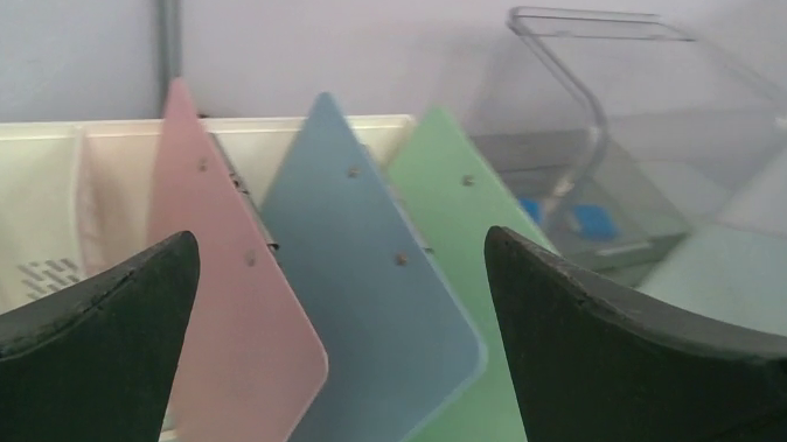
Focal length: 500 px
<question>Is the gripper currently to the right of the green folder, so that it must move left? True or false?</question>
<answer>false</answer>
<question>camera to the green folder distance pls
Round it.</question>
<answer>34 cm</answer>
